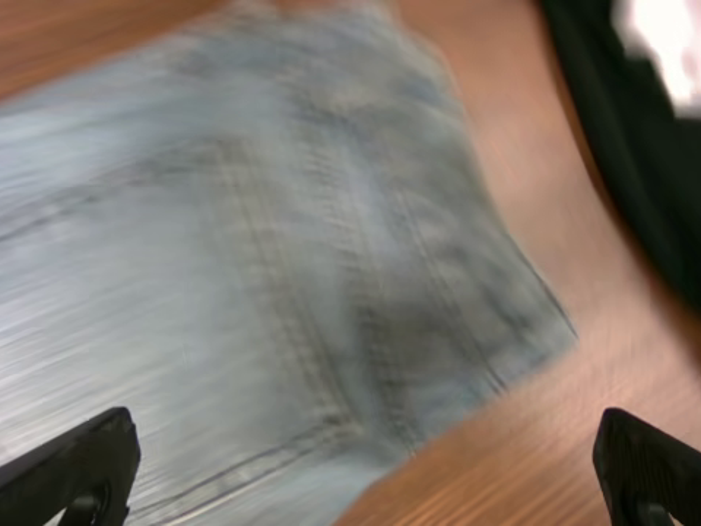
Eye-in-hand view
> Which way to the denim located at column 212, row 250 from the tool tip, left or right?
My answer: left.
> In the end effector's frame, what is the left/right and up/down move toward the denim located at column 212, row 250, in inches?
The gripper should go 3.0 in to the left and 0.9 in down.
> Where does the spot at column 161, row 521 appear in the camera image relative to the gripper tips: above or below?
The spot at column 161, row 521 appears below the gripper tips in the camera image.
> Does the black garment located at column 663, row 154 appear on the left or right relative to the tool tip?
Looks like right.
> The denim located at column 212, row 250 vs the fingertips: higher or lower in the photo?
In the photo, the denim located at column 212, row 250 appears higher than the fingertips.
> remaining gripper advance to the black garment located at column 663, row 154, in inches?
Approximately 8.7 in.
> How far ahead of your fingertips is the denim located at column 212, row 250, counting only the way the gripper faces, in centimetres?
13.7 cm or so.
